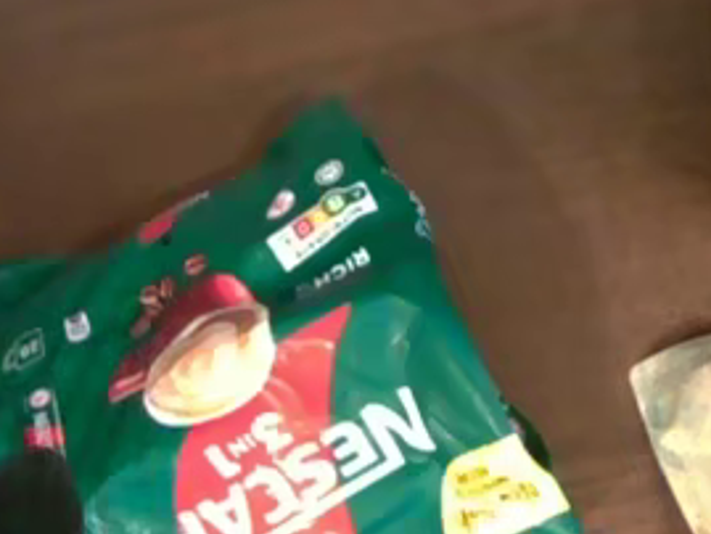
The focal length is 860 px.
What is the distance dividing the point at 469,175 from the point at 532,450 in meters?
0.156

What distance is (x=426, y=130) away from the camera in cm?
45.1

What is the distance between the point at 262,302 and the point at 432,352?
0.244ft

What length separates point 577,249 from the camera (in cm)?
40.1

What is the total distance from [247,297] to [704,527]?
207 mm

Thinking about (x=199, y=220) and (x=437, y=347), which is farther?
(x=199, y=220)

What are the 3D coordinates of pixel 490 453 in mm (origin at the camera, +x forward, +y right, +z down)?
(334, 52, 72)

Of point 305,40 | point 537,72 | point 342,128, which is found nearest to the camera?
point 342,128

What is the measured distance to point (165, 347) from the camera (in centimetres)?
37.6

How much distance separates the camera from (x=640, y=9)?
43.2 cm

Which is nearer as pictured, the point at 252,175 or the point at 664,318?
the point at 664,318

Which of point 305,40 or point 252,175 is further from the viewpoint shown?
point 305,40

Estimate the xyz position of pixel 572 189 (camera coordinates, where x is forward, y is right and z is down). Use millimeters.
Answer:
(412, 106, -38)

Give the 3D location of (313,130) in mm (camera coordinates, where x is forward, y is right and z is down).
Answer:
(412, -19, -64)

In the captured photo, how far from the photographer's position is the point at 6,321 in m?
0.424

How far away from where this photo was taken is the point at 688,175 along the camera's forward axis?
15.46 inches

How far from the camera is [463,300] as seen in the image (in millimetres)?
412

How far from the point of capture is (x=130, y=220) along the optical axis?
49.5 centimetres

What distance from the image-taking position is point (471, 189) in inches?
16.98

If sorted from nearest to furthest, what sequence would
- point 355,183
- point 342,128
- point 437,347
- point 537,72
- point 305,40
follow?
point 437,347 → point 355,183 → point 342,128 → point 537,72 → point 305,40

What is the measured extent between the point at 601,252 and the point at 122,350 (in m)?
0.214

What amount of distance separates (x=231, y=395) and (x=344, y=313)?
0.053 m

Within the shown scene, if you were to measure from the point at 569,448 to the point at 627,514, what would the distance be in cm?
3.7
